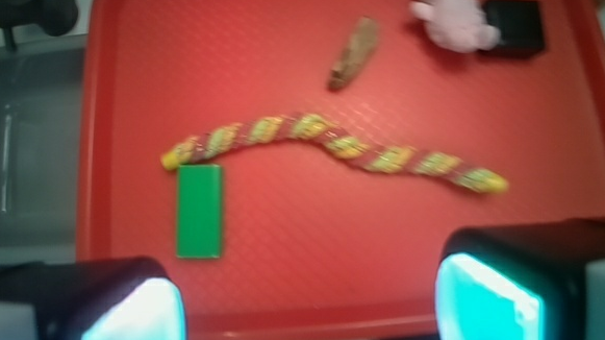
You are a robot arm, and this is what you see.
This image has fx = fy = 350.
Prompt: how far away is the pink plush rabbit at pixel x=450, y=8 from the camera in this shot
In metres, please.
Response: Close to 0.238 metres.

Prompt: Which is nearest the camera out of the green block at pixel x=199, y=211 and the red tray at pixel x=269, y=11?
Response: The green block.

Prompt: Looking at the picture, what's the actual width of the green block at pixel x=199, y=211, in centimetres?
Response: My estimate is 3.0 centimetres.

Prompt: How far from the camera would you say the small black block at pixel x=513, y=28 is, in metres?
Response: 0.248 metres, roughly.

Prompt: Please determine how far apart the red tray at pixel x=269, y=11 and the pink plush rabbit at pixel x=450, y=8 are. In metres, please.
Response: I'd say 0.134 metres.

